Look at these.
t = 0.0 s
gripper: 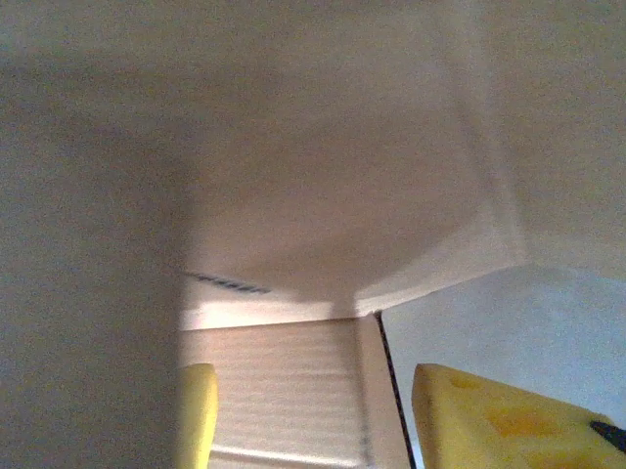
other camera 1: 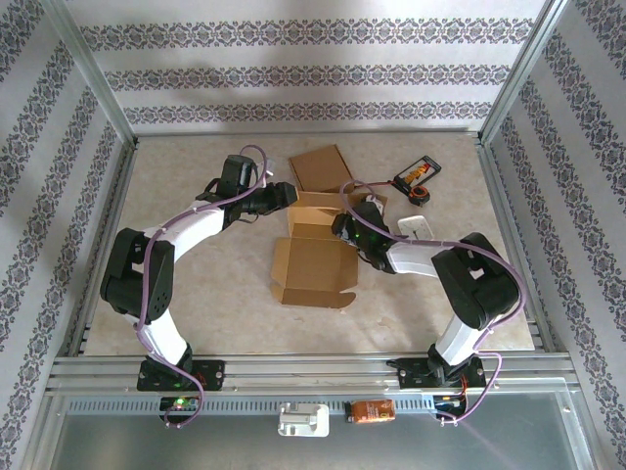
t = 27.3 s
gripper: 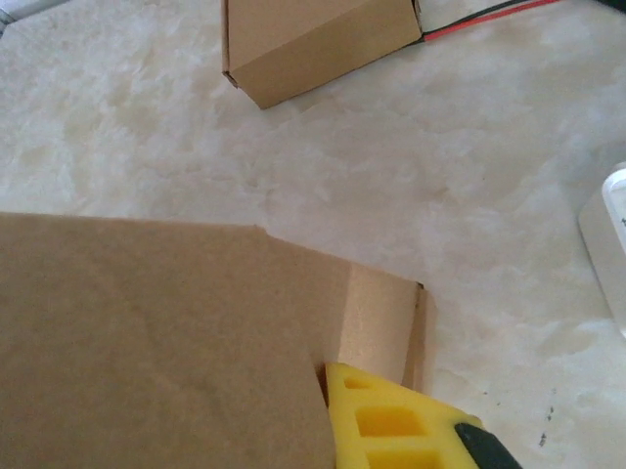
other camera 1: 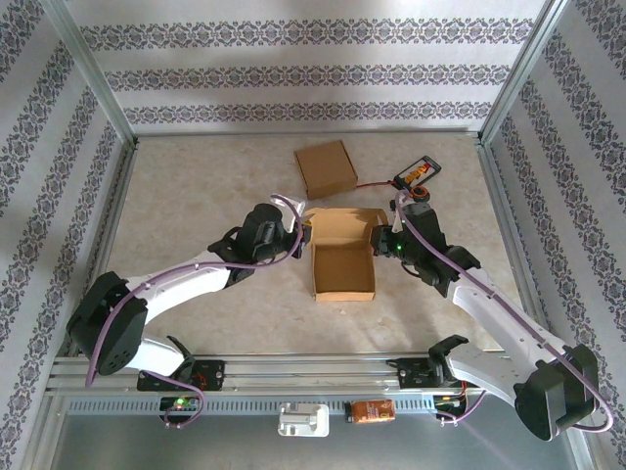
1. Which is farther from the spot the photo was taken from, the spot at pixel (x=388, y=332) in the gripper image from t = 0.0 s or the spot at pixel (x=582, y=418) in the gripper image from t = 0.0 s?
the spot at pixel (x=388, y=332) in the gripper image from t = 0.0 s
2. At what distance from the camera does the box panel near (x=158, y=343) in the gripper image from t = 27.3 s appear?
5.3 centimeters
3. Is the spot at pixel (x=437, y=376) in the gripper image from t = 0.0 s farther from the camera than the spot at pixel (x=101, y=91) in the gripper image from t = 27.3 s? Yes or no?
no
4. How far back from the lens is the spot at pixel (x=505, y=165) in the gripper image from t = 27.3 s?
25.0 centimeters
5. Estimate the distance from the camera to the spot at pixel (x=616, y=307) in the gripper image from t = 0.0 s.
10.1 centimeters
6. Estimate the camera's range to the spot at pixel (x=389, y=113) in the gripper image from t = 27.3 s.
29.6 centimeters
